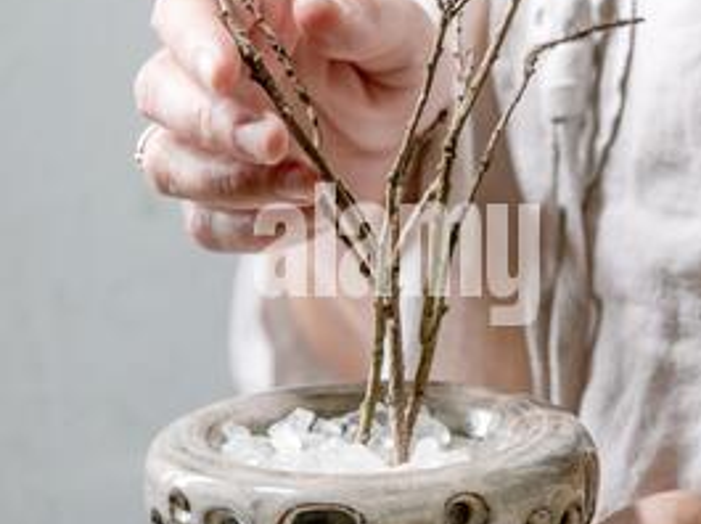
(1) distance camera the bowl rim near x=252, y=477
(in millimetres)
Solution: 792 mm
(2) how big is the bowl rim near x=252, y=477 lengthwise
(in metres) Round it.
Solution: 0.15 m
